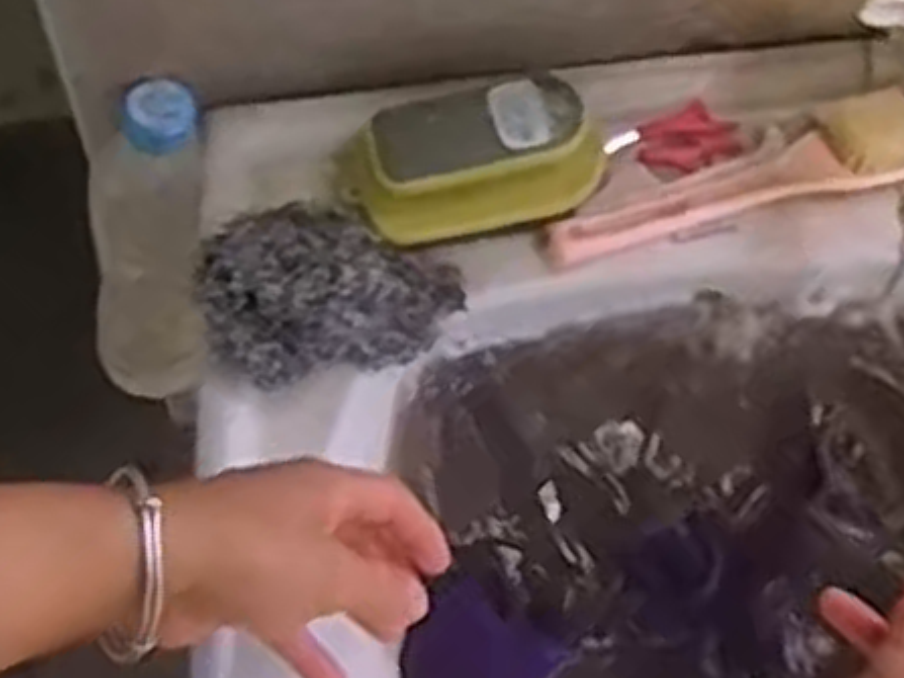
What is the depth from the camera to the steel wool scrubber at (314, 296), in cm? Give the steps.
Edge pixels: (196, 296), (466, 296)
Actual span across the line of sight: about 11.7 cm
Apparent span = 466 - 196 = 270 px
Focal length: about 1440 px
Distance = focal length * actual span / apparent span = 1440 * 11.7 / 270 = 62.4 cm
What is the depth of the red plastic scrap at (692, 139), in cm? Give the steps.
Edge pixels: (636, 161), (736, 123)
Actual span across the line of sight: about 4.9 cm
Apparent span = sqrt((736 - 636)^2 + (161 - 123)^2) = 107 px
Distance = focal length * actual span / apparent span = 1440 * 4.9 / 107 = 65.9 cm
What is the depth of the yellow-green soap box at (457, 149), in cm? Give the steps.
Edge pixels: (340, 192), (603, 132)
Actual span across the line of sight: about 11.7 cm
Apparent span = sqrt((603 - 340)^2 + (192 - 132)^2) = 270 px
Distance = focal length * actual span / apparent span = 1440 * 11.7 / 270 = 62.4 cm
